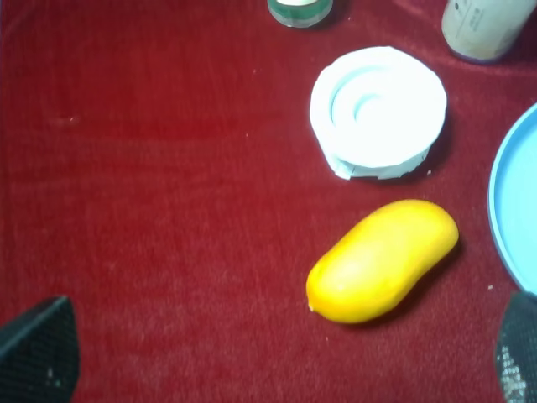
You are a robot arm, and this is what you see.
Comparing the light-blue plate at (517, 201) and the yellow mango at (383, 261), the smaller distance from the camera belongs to the yellow mango.
